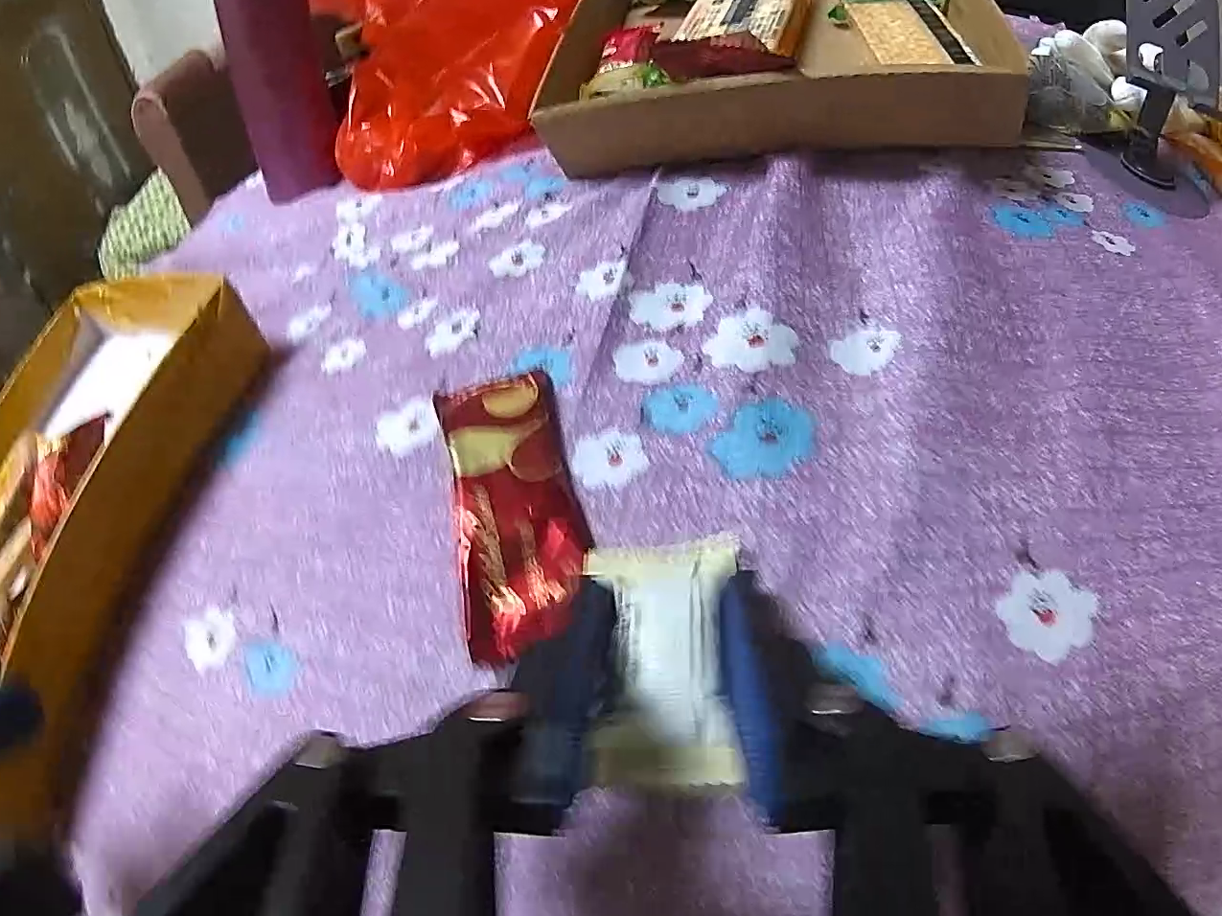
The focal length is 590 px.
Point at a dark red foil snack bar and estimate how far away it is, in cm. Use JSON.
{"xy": [513, 520], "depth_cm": 13.9}
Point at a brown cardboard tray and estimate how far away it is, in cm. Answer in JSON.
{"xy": [788, 103], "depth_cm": 19.0}
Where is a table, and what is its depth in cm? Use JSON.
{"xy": [979, 452], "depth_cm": 13.7}
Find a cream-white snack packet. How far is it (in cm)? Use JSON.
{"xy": [666, 644], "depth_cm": 11.1}
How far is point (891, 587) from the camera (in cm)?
12.2
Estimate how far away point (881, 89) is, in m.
0.176
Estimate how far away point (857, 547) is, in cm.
13.0
